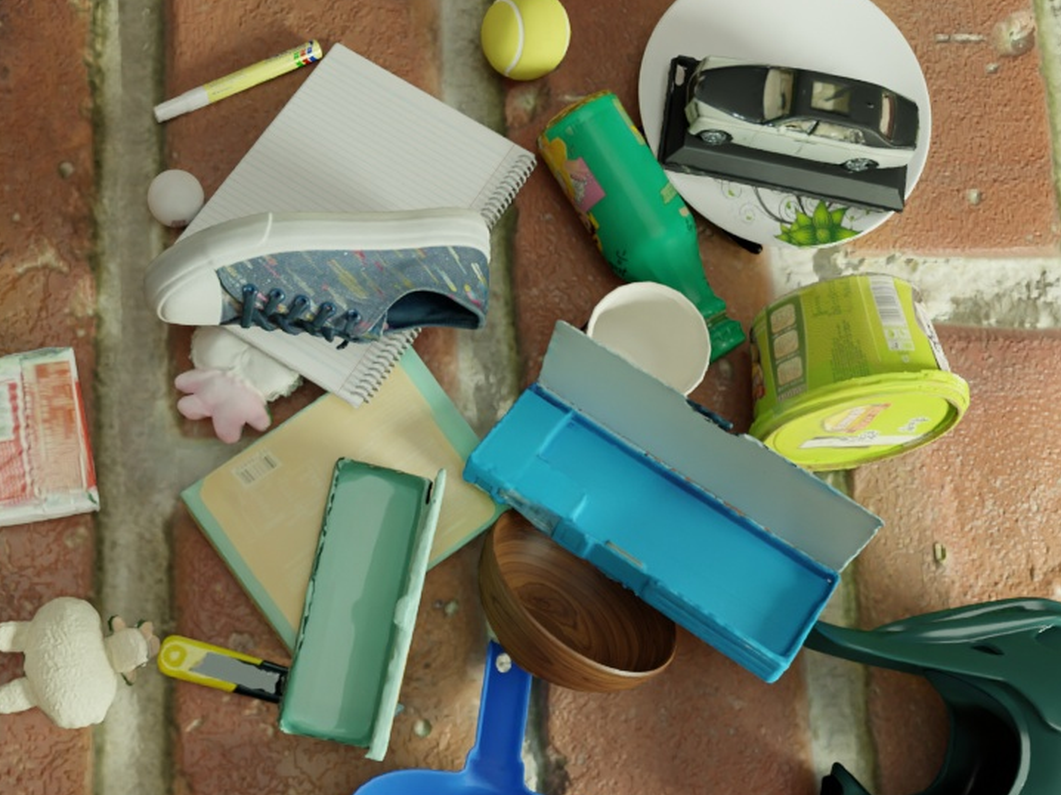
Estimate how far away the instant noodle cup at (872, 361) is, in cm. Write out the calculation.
Endpoints: (751, 386), (968, 386)
Physical size ≈ 15.3 cm
Size in pixels = 968 − 751 = 217 px
Focal length ≈ 1360 px
Depth = focal length × physical size / size in pixels = 1360 × 15.3 / 217 = 95.9 cm
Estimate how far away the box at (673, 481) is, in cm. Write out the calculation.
Endpoints: (516, 401), (827, 603)
Physical size ≈ 23.8 cm
Size in pixels = √((827 − 516)² + (603 − 401)²) = 371 px
Depth = focal length × physical size / size in pixels = 1360 × 23.8 / 371 = 87.2 cm
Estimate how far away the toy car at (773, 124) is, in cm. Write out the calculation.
Endpoints: (664, 99), (917, 150)
Physical size ≈ 18.7 cm
Size in pixels = √((917 − 664)² + (150 − 99)²) = 258 px
Depth = focal length × physical size / size in pixels = 1360 × 18.7 / 258 = 98.6 cm
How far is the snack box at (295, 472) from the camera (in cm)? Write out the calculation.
Endpoints: (236, 578), (467, 421)
Physical size ≈ 19.3 cm
Size in pixels = √((467 − 236)² + (578 − 421)²) = 279 px
Depth = focal length × physical size / size in pixels = 1360 × 19.3 / 279 = 94.1 cm
